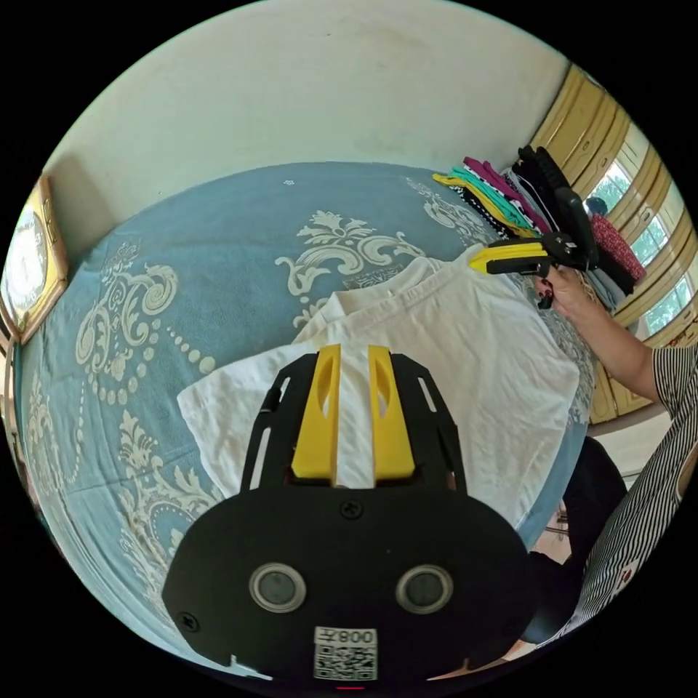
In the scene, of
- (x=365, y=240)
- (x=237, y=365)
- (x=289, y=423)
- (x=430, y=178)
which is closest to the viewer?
(x=289, y=423)

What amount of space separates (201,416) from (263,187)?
0.41 meters

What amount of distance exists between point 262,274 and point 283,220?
11.8 cm

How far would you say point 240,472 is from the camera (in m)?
0.14

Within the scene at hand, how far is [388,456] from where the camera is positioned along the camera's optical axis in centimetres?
6.5

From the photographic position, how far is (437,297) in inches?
10.44

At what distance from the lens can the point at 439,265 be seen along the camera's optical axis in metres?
0.29

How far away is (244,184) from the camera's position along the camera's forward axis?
11.38 inches

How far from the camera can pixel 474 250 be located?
0.33 meters

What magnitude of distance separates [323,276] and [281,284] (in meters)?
0.05

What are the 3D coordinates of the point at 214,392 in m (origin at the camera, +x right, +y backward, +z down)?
(-0.121, -0.155, 0.033)

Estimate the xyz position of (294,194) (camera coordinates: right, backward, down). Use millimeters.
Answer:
(-105, -299, -297)

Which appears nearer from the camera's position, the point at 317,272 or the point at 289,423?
the point at 289,423

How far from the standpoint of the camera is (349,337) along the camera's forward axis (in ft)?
0.69

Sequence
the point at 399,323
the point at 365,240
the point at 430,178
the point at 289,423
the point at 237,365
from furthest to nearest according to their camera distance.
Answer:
the point at 430,178, the point at 365,240, the point at 399,323, the point at 237,365, the point at 289,423

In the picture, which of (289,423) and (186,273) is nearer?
(289,423)

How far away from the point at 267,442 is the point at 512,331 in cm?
36.8

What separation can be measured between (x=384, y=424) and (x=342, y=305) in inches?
6.61

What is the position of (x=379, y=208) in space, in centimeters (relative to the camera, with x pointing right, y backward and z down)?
(5.4, -33.3, -28.5)

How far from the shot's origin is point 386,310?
0.23m

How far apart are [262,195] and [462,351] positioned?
421 millimetres

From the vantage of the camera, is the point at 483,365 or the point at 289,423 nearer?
the point at 289,423

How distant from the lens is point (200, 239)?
8.90 inches
